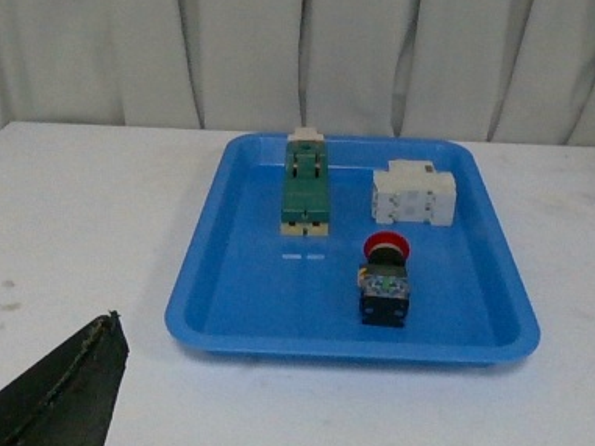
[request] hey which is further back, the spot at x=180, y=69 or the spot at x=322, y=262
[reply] the spot at x=180, y=69
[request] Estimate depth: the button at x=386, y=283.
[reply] 18.4 in
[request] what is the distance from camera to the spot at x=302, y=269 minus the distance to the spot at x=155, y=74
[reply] -6.6 in
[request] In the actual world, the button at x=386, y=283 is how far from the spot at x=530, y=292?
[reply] 5.2 in
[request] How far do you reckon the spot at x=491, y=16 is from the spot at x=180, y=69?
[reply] 13.4 in
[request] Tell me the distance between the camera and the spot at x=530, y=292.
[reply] 20.0 in
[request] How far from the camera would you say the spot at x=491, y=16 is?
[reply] 24.7 in
